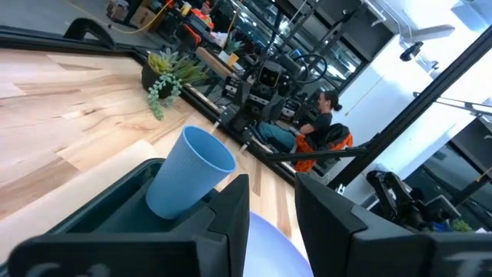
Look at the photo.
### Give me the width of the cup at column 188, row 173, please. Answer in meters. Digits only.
0.065

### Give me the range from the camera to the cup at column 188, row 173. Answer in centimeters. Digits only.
28.3

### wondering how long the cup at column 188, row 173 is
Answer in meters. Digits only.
0.122

